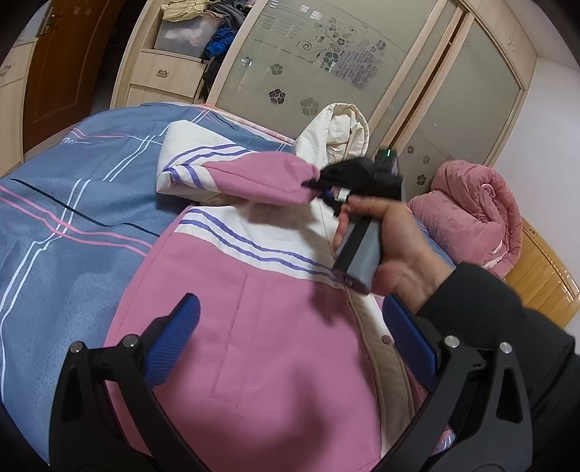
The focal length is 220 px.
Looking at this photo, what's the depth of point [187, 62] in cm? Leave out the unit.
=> 79.5
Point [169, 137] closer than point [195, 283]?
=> no
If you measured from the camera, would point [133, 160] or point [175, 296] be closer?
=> point [175, 296]
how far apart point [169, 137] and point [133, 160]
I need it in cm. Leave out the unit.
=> 10.4
